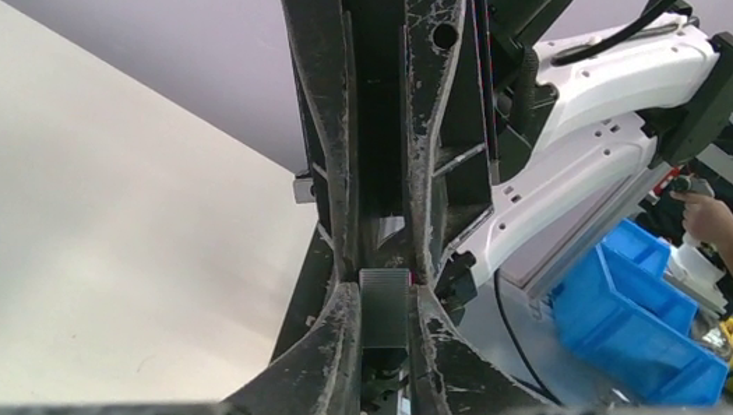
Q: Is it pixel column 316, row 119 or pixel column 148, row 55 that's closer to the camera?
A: pixel column 316, row 119
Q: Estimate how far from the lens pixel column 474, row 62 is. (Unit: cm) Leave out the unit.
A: 20.5
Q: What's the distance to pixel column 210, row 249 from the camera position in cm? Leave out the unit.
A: 57.5
